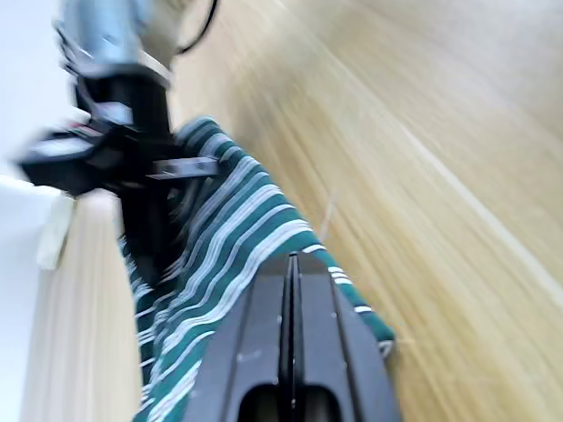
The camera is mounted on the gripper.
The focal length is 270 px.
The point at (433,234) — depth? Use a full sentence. The camera sees the point at (433,234) at a depth of 121 mm.
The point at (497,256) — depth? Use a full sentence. The camera sees the point at (497,256) at a depth of 104 mm.
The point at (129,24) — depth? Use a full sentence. The camera sees the point at (129,24) at a depth of 195 mm.
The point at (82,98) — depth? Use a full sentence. The camera sees the point at (82,98) at a depth of 198 mm.
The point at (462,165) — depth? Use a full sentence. The camera sees the point at (462,165) at a depth of 122 mm.
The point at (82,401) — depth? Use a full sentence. The camera sees the point at (82,401) at a depth of 320 mm.
